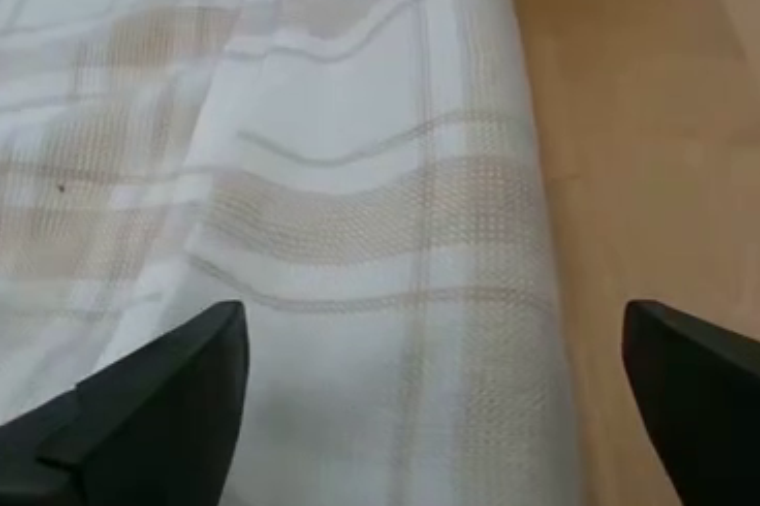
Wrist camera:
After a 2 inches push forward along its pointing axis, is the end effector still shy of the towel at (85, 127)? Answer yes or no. yes
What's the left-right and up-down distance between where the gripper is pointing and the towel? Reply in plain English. 3.6 inches to the left and 0.7 inches up, then it's aligned.
